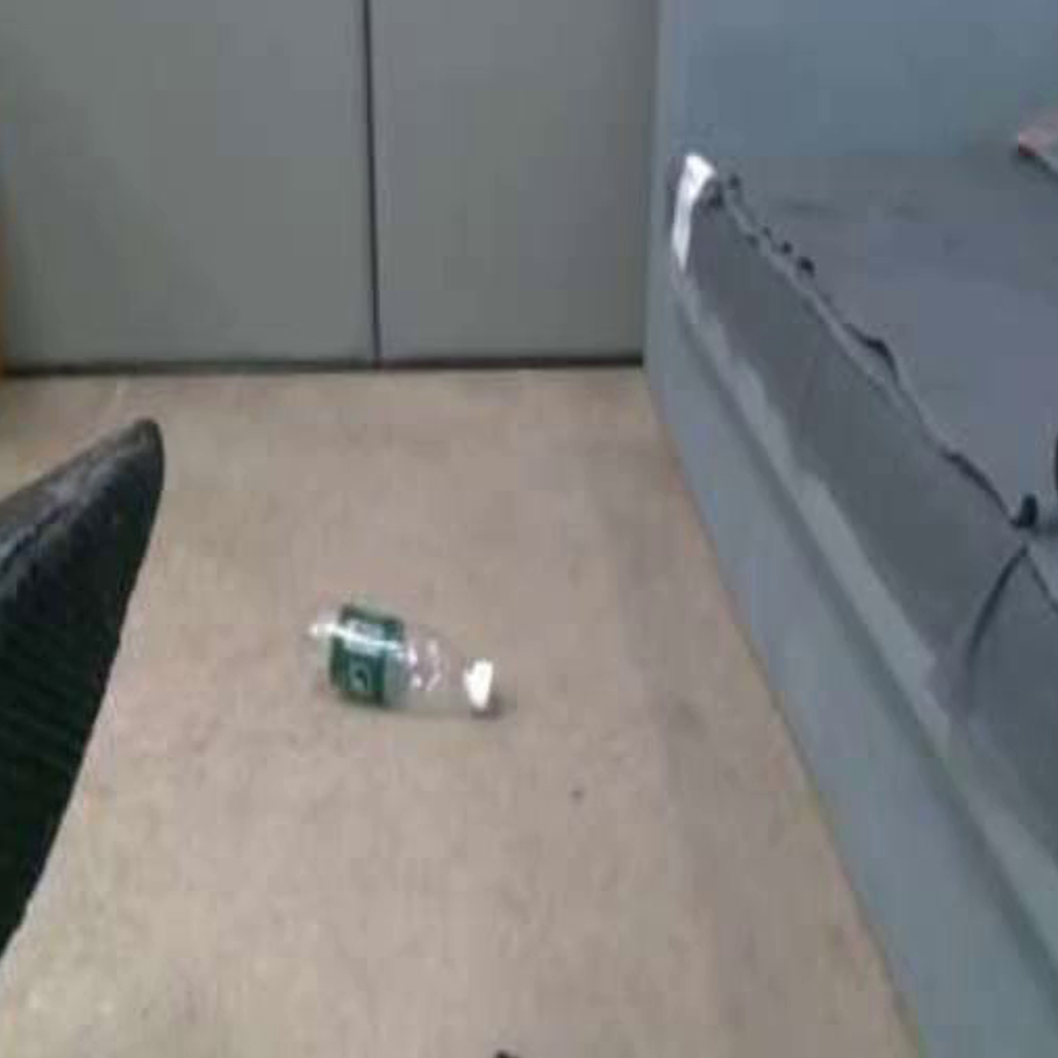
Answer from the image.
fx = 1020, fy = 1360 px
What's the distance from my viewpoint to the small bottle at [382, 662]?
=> 968mm or so.
